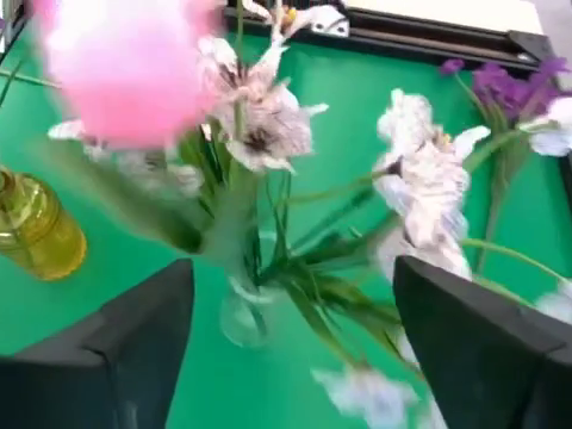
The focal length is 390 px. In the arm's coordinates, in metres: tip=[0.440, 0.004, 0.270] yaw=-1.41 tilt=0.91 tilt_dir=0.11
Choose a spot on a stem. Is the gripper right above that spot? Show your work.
Stem: at (518, 256)
Spot straight below the gripper: (239, 393)
Gap right in the picture ≈ 0.306 m
Gap up in the picture ≈ 0.141 m
Picture right, in the arm's axes = (cos(yaw), sin(yaw)) = (cos(-1.41), sin(-1.41)) = (0.160, -0.987)
Picture up, in the arm's axes = (-sin(yaw), cos(yaw)) = (0.987, 0.160)
Move = gap right × picture right + gap up × picture up = 0.306 × (0.160, -0.987) + 0.141 × (0.987, 0.160) = (0.188, -0.279) m
Goal = tip + move = (0.440, 0.004) + (0.188, -0.279) = (0.628, -0.275) m
Distance to move = √(0.188² + (-0.279)²) = 0.336 m
Lined up (within 0.02 m)? 0.336 ≥ 0.02, so no
